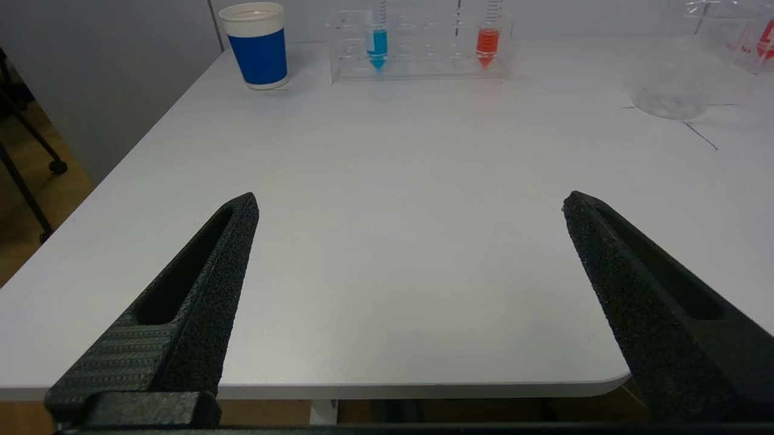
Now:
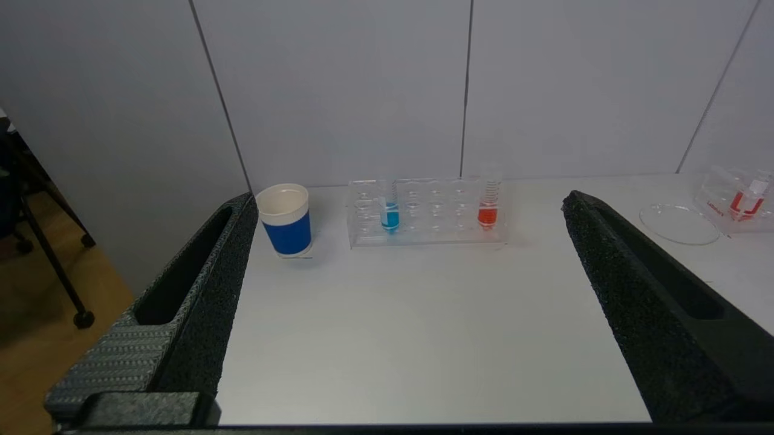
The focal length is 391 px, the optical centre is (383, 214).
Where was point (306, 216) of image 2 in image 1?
[281, 34]
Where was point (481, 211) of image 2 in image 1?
[481, 35]
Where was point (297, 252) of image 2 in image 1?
[271, 82]
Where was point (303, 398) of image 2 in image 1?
[269, 188]
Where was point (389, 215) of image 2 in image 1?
[376, 36]
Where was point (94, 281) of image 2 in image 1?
[63, 206]
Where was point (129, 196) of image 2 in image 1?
[86, 59]
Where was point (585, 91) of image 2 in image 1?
out of view
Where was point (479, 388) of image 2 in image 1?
[476, 178]
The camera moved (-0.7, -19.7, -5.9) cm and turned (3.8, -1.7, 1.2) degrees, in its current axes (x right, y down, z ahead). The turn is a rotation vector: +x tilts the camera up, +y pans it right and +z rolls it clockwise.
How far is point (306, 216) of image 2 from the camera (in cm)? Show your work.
Same point in image 1: (281, 34)
Lens distortion: small
With the camera's turn undone = (281, 34) rotated by (-3.8, 1.7, -1.2) degrees = (293, 68)
Parallax in y = 68 - 216 = -148 px
Pixels from centre = 68 - 214 = -146 px
Depth = (focal length × move down - pixels from centre × move ahead) / parallax = (391 × (-19.7) - (-146) × (-5.9)) / (-148) = (-7702.7 - 861.4) / (-148) = -8564.1 / (-148) = 57.9 cm
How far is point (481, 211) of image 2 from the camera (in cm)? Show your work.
Same point in image 1: (481, 35)
Lens distortion: small
With the camera's turn undone = (481, 35) rotated by (-3.8, 1.7, -1.2) degrees = (487, 62)
Parallax in y = 62 - 211 = -149 px
Pixels from centre = 62 - 214 = -152 px
Depth = (focal length × move down - pixels from centre × move ahead) / parallax = (391 × (-19.7) - (-152) × (-5.9)) / (-149) = (-7702.7 - 896.8) / (-149) = -8599.5 / (-149) = 57.7 cm
